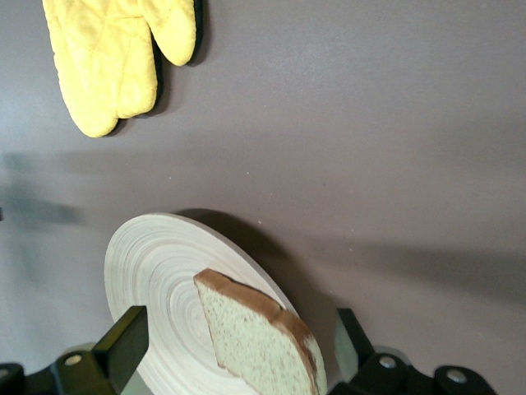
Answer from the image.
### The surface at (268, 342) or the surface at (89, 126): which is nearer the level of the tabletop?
The surface at (89, 126)

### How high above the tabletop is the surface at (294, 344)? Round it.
Approximately 5 cm

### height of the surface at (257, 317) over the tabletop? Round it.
Approximately 5 cm

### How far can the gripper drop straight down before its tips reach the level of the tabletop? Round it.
Approximately 12 cm

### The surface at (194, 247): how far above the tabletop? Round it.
Approximately 2 cm

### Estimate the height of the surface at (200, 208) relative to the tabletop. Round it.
Approximately 0 cm

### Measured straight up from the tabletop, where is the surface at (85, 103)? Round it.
Approximately 2 cm

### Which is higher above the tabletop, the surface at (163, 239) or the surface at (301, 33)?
The surface at (163, 239)

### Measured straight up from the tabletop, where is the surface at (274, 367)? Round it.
Approximately 4 cm

